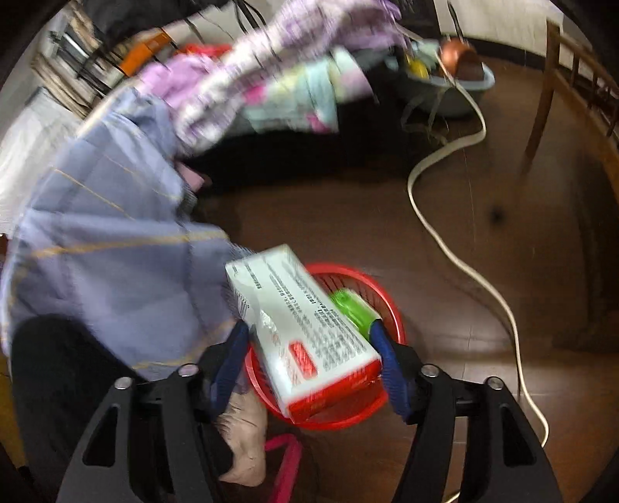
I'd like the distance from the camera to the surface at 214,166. Maybe 61.1 cm.
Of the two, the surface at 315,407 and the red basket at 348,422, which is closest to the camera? The surface at 315,407 is closest.
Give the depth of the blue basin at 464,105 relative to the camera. It's about 45.8 cm away.
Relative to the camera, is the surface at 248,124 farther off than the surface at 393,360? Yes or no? yes
